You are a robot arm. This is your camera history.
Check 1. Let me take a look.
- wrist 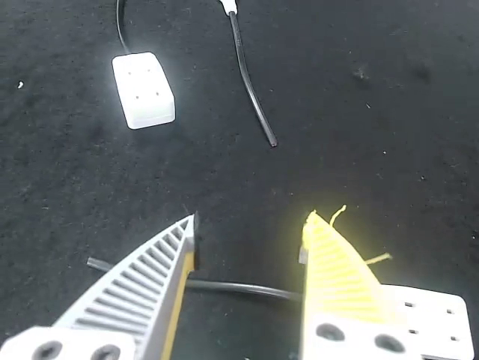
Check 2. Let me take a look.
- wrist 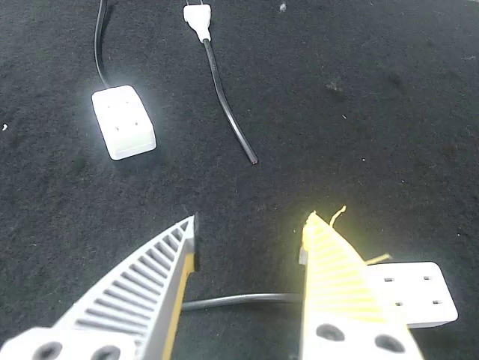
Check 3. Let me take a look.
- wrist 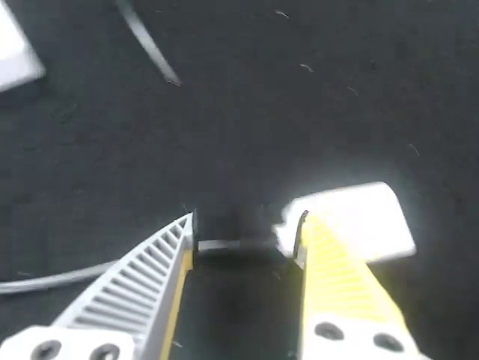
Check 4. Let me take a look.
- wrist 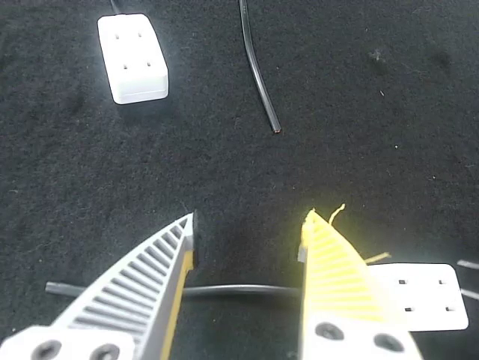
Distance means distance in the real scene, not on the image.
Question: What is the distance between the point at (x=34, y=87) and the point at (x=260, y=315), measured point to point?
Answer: Looks like 16.6 cm.

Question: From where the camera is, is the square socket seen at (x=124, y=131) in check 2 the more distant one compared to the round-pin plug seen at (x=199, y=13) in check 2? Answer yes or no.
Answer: no

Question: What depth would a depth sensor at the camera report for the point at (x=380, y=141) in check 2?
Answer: Around 25.3 cm.

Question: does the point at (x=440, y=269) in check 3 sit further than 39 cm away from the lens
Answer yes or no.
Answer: no

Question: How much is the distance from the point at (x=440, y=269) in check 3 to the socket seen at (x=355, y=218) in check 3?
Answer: Roughly 5.8 cm in a straight line.

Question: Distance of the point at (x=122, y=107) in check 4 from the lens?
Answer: Somewhere near 19.0 cm.

